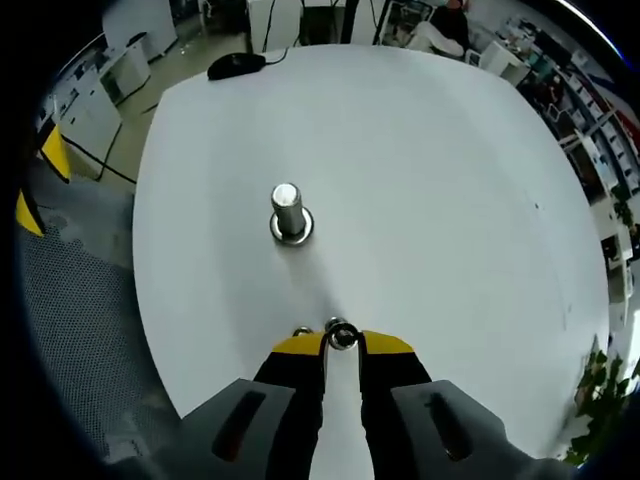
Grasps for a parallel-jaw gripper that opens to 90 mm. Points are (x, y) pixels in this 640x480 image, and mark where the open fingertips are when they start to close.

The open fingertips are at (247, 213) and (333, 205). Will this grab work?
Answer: Yes

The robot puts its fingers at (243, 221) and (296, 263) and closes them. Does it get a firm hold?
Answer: No

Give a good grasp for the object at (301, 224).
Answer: [[284, 249], [297, 183]]

